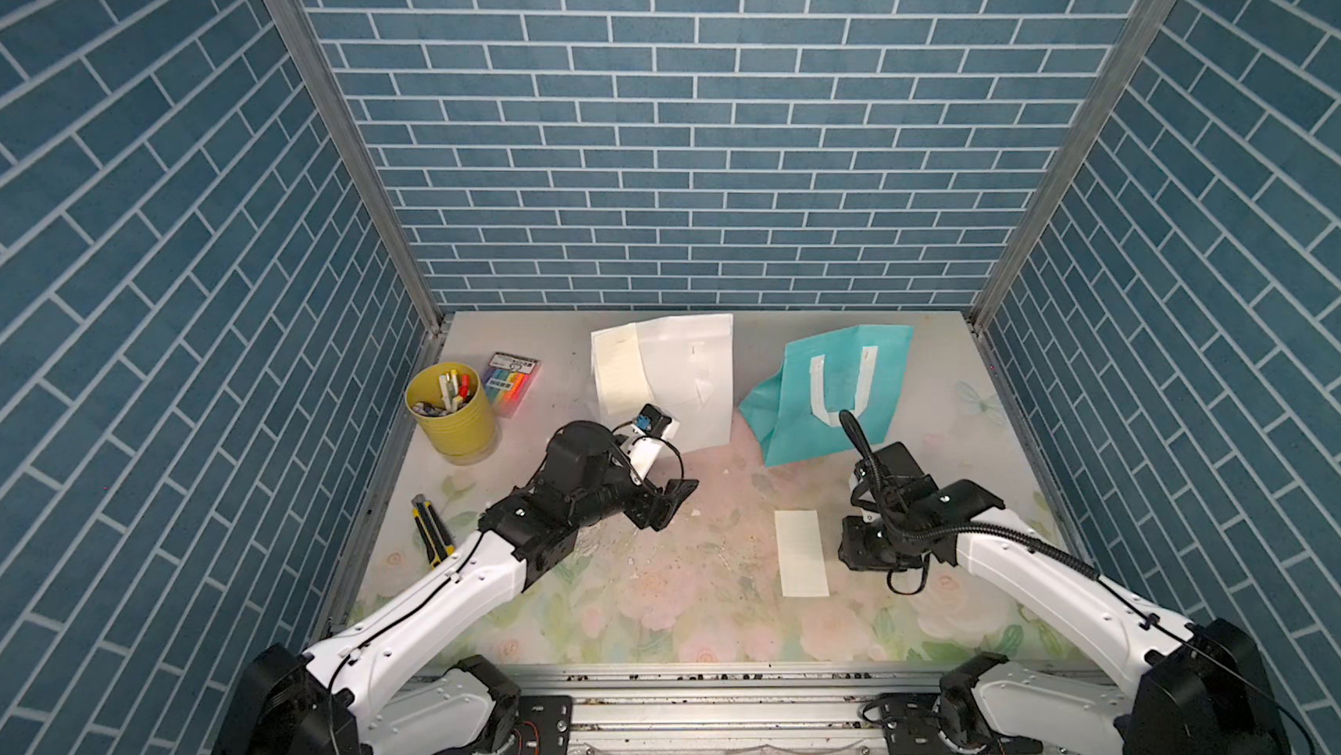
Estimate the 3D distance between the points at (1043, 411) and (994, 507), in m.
0.618
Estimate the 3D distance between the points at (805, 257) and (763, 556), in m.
0.585
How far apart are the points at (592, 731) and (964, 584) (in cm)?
58.5
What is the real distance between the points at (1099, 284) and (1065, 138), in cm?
25.0
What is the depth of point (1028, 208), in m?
1.065
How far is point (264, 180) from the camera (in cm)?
77.1
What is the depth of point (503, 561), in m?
0.537
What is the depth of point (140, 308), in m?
0.596
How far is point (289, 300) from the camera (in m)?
0.818
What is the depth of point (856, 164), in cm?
99.9
